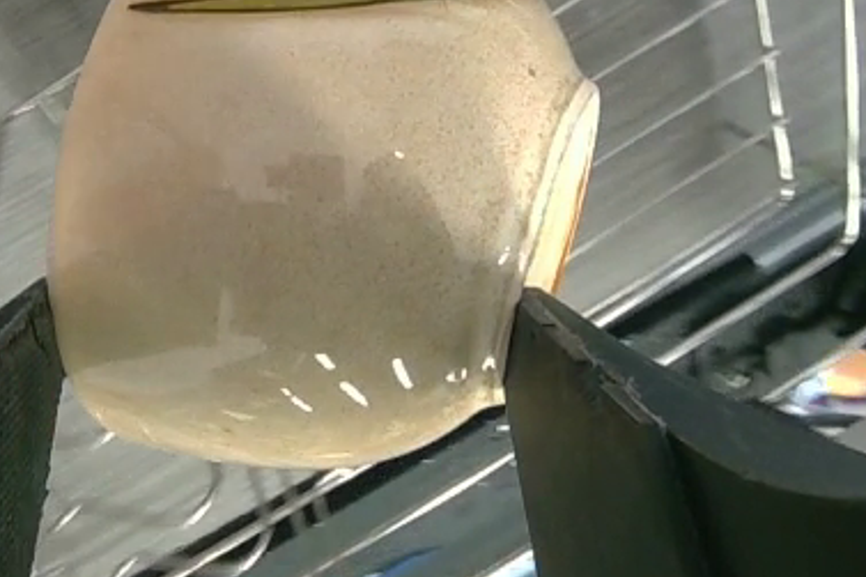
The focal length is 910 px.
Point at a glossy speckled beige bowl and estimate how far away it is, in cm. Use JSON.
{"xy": [313, 210], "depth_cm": 12.2}
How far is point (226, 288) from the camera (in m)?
0.123
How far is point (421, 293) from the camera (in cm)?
12.5
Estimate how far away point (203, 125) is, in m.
0.123
